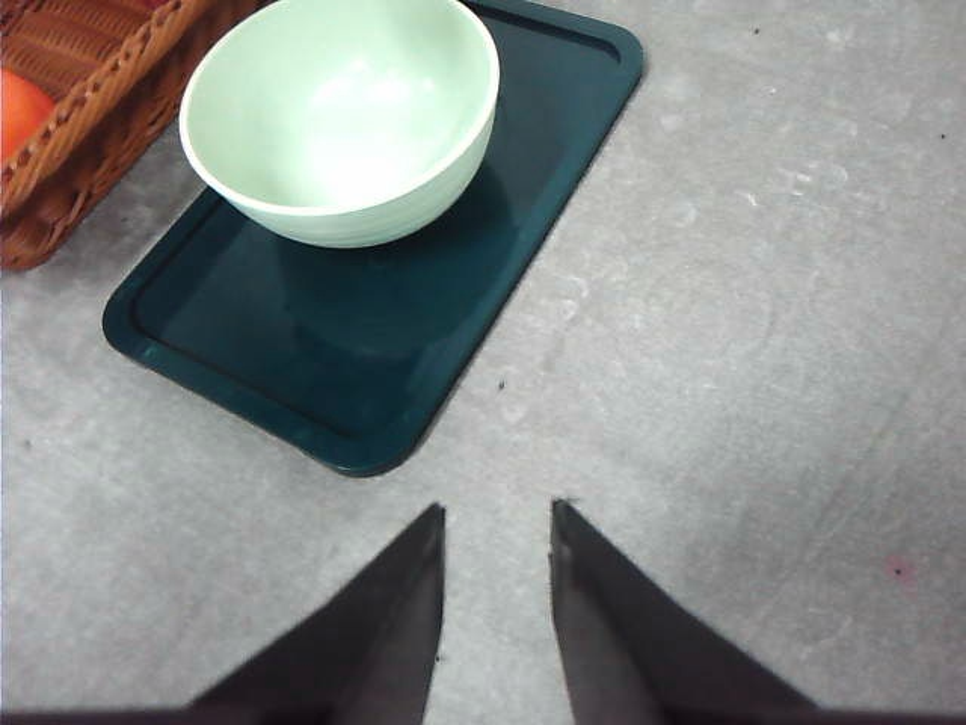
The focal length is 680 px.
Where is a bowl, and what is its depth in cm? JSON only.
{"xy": [337, 117], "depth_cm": 33.1}
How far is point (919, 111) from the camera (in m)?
0.327
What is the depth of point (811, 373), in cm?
27.4
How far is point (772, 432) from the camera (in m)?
0.266
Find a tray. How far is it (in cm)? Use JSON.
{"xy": [337, 348], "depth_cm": 29.6}
